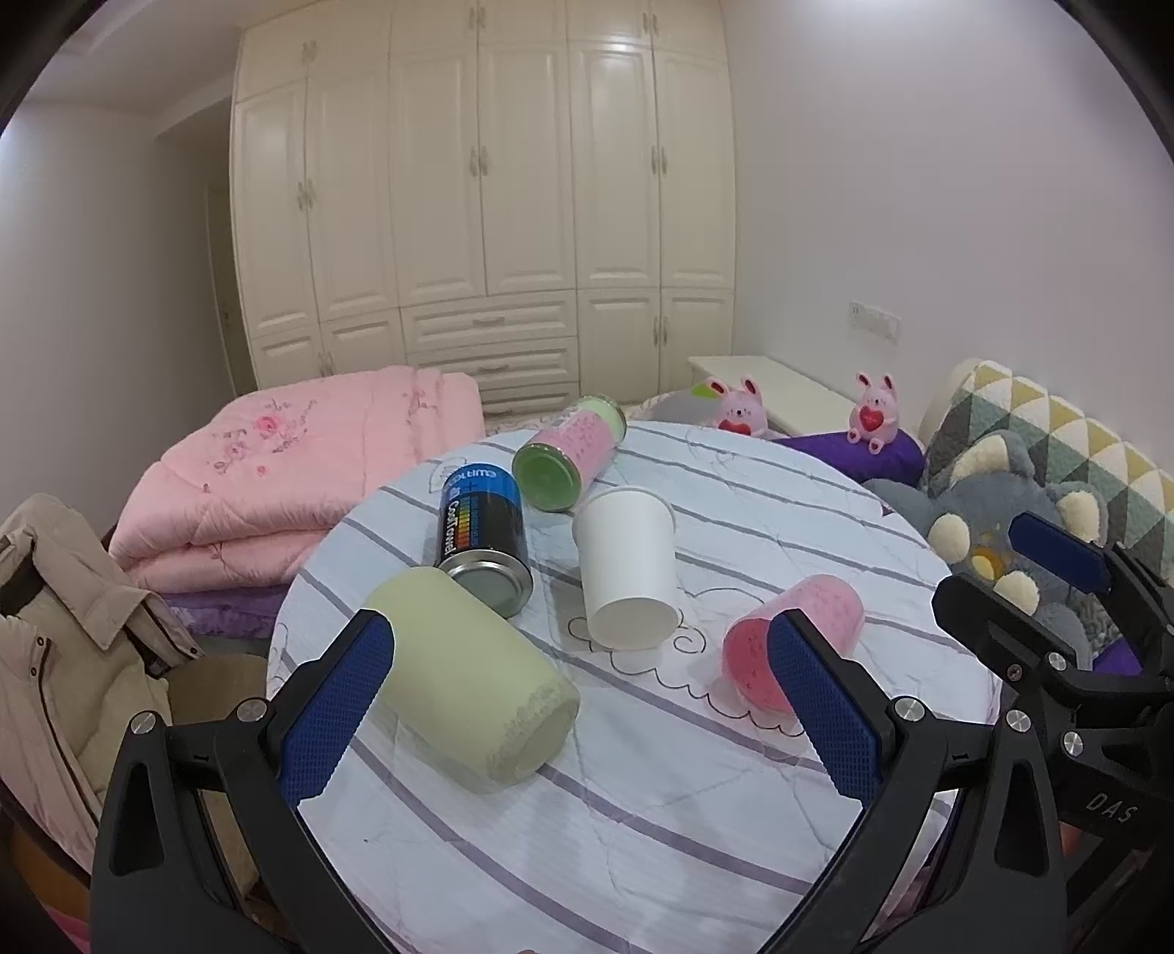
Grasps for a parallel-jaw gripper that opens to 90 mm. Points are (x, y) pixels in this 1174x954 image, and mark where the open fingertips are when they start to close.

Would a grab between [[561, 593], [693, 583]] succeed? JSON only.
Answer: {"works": true}

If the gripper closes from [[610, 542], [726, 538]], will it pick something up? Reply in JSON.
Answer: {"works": false, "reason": "finger_hits_object"}

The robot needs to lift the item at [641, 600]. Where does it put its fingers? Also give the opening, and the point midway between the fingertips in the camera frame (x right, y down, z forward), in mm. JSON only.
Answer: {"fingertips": [[564, 571], [690, 567]], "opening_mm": 81, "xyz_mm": [32, 55, 282]}

